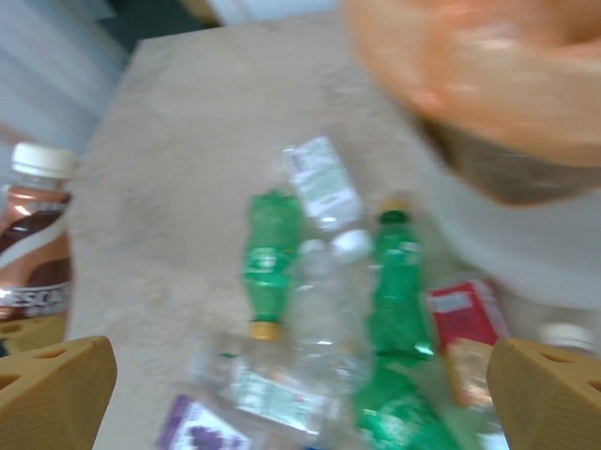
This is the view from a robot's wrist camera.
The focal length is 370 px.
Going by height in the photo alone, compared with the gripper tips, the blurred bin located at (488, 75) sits higher.
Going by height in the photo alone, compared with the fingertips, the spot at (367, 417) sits lower.
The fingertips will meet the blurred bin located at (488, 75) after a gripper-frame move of 4.8 centimeters to the right, 6.4 centimeters up and 3.4 centimeters forward.
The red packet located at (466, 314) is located 23.2 centimeters from the end effector's fingertips.
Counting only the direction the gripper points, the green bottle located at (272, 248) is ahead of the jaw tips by 25.5 centimeters.
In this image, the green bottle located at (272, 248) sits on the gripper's left.
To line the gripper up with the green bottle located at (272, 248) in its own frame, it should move 3.0 centimeters to the left and 12.1 centimeters down.
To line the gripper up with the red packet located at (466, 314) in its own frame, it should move 12.7 centimeters to the right and 11.9 centimeters down.
